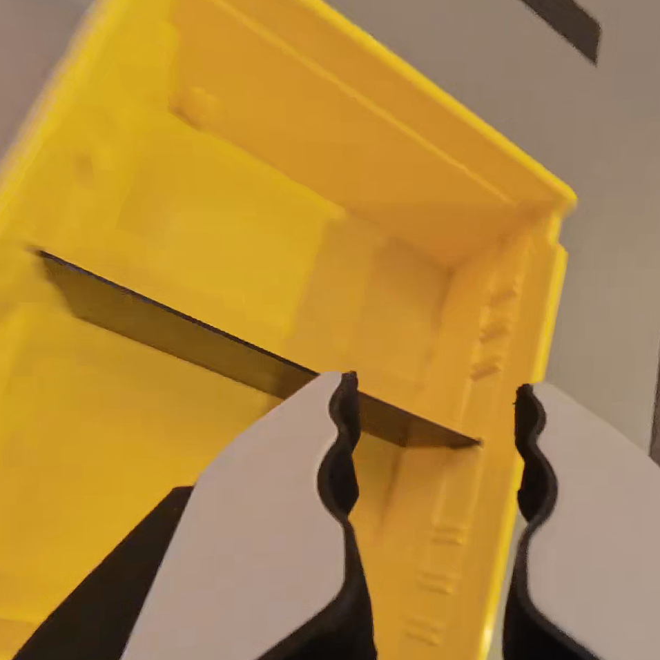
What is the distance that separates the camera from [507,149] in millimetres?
289

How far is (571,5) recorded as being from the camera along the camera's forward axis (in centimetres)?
50.8

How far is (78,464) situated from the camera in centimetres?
27.4

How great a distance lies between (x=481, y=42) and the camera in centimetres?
45.3

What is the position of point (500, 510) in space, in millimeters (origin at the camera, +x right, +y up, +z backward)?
(77, -81, -230)

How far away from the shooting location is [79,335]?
0.953 ft

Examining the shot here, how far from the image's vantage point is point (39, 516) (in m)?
0.262

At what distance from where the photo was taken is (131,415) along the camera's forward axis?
0.944ft

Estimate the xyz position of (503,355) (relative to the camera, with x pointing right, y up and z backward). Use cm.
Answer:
(9.3, -1.5, -28.2)

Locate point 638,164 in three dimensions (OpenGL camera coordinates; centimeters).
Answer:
(28.0, 14.5, -48.7)

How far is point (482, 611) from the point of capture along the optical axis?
0.211 m

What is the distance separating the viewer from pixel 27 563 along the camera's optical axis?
25.5 centimetres
